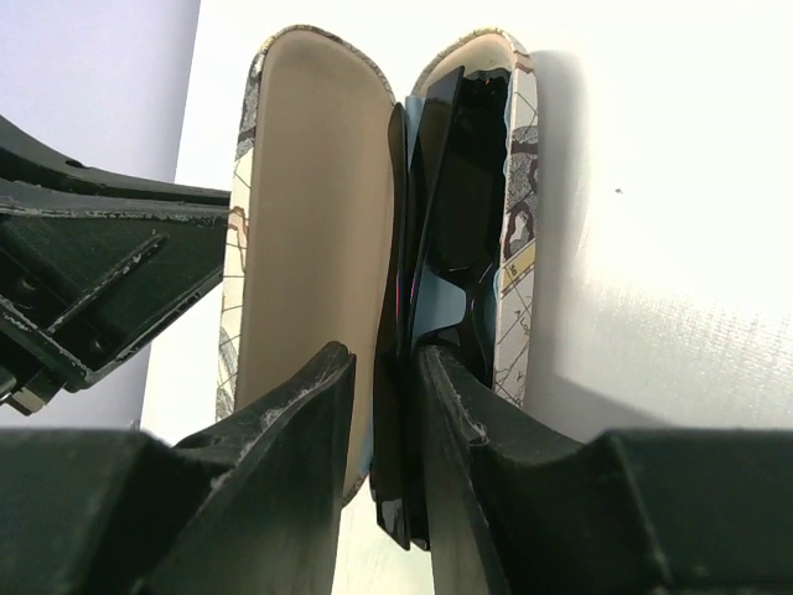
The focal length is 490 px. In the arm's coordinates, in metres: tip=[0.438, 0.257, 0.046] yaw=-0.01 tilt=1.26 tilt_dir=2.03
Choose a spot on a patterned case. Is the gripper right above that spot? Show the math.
Patterned case: pixel (516, 273)
Going straight down, the gripper lands at: (398, 354)
Error right in the image ~ 0.038 m
Error up in the image ~ 0.022 m
Image right, in the arm's axes = (cos(yaw), sin(yaw)) = (cos(-0.01), sin(-0.01)) = (1.000, -0.010)
Image up, in the arm's axes = (-sin(yaw), cos(yaw)) = (0.010, 1.000)
Move = error right * image right + error up * image up = 0.038 * (1.000, -0.010) + 0.022 * (0.010, 1.000) = (0.038, 0.022) m
Target = tip + move = (0.438, 0.257) + (0.038, 0.022) = (0.476, 0.279) m
Distance to move = sqrt(0.038**2 + 0.022**2) = 0.044 m
Lined up (within 0.02 m)? 0.044 >= 0.02, so no
